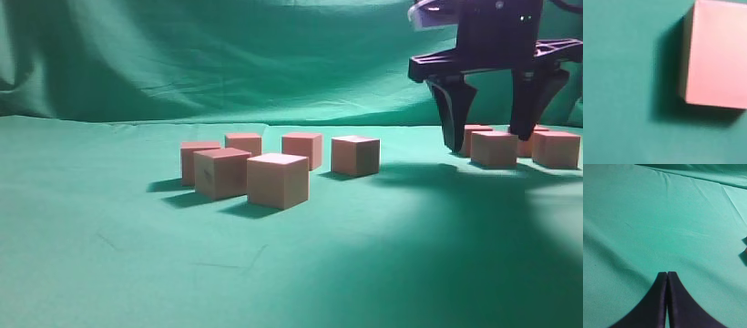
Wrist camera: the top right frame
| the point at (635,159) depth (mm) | 141 |
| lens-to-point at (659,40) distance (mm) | 140 |
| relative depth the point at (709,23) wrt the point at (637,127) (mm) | -32 |
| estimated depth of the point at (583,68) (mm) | 140 |
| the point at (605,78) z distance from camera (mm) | 140 |
